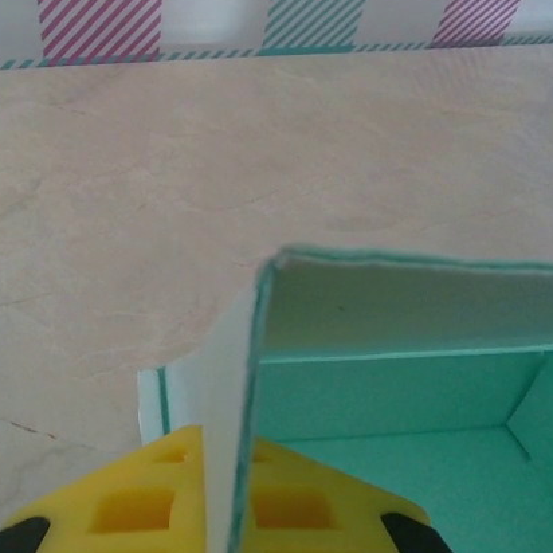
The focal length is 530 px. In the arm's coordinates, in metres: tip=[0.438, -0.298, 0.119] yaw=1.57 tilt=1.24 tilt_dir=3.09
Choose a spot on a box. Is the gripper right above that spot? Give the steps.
Box: pixel (431, 454)
Spot straight below the gripper: below the picture
Gap right in the picture ≈ 0.100 m
Gap up in the picture ≈ 0.049 m
Picture right, in the arm's axes = (cos(yaw), sin(yaw)) = (cos(1.57), sin(1.57)) = (0.001, 1.000)
Picture up, in the arm's axes = (-sin(yaw), cos(yaw)) = (-1.000, 0.001)
Move = gap right × picture right + gap up × picture up = 0.100 × (0.001, 1.000) + 0.049 × (-1.000, 0.001) = (-0.049, 0.100) m
New position = tip + move = (0.438, -0.298) + (-0.049, 0.100) = (0.389, -0.198) m
Distance to move = √((-0.049)² + 0.100²) = 0.111 m
Lined up (within 0.02 m)? 0.111 ≥ 0.02, so no
